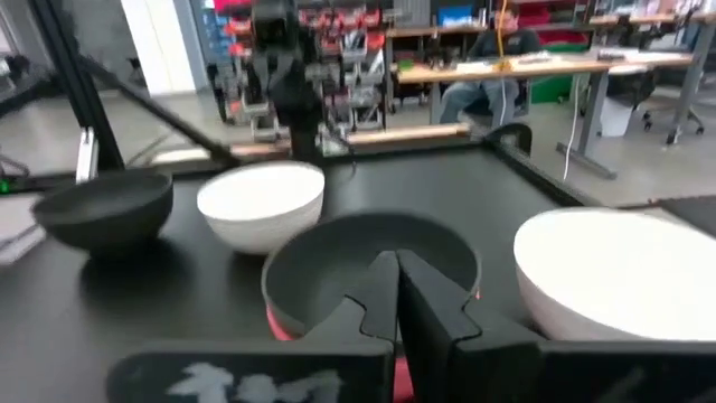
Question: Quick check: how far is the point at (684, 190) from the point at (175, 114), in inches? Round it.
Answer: 105in

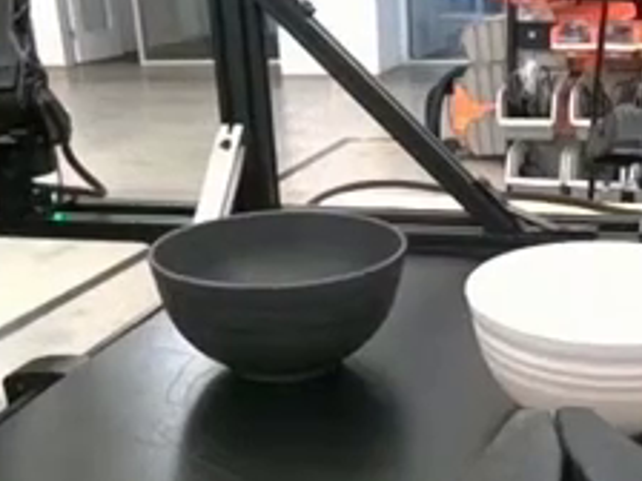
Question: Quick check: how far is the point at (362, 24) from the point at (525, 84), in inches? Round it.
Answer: 110in

